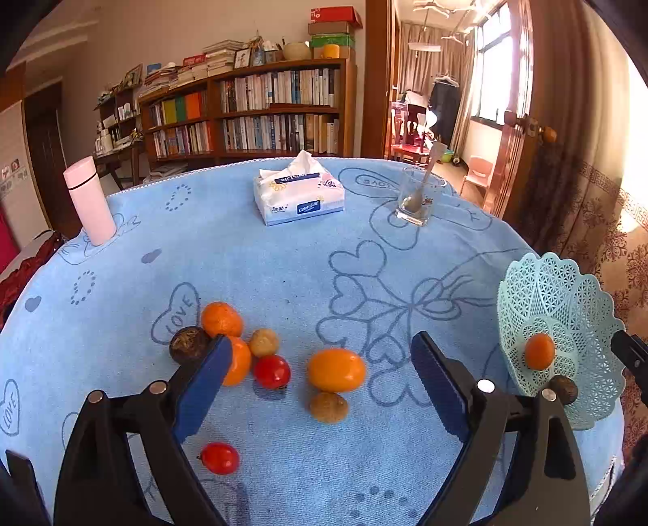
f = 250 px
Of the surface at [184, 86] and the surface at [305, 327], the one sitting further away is the surface at [184, 86].
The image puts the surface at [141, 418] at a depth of 1.9 in.
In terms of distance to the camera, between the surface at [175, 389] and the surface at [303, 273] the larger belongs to the surface at [303, 273].
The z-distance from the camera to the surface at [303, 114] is 44.0 in.
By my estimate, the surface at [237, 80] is 42.3 in from the camera.
